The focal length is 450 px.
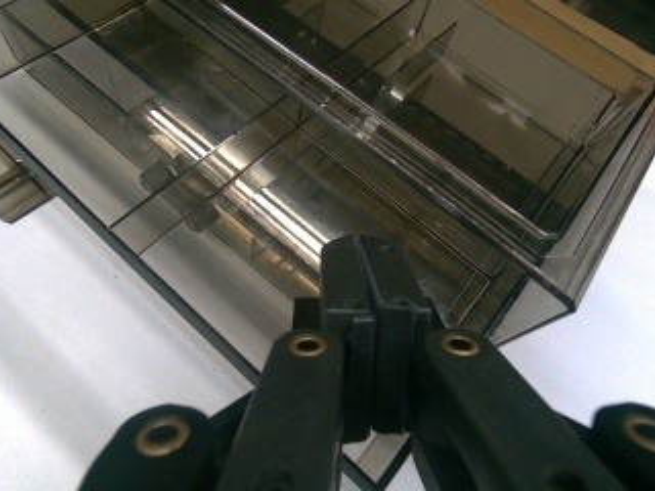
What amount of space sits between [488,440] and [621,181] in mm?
80

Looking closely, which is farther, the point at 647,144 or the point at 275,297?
the point at 275,297

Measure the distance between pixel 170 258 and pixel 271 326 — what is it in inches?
2.04

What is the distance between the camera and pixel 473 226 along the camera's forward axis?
8.1 centimetres

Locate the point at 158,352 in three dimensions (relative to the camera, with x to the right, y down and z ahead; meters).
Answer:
(-0.065, 0.041, 0.169)

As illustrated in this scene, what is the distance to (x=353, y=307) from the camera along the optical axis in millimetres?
78

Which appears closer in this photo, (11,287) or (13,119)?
(11,287)

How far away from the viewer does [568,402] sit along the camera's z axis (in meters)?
0.188

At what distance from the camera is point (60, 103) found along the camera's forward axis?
8.37 inches

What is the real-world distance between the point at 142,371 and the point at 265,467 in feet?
0.440

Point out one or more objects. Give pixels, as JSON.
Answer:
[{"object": "box", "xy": [316, 154]}]

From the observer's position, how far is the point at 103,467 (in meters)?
0.049

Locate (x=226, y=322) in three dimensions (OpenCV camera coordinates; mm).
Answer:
(-41, 31, 179)

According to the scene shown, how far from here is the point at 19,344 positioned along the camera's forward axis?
0.529ft

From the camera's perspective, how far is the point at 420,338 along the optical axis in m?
0.075

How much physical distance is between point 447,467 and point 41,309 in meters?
0.164

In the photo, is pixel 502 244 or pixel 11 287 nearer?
pixel 502 244

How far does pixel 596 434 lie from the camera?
0.057 metres
